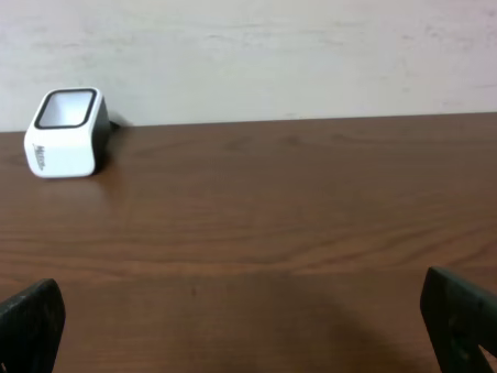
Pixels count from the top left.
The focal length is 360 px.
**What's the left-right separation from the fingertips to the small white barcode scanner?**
left by 21.1 cm

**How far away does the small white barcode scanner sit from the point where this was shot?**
44.5 cm

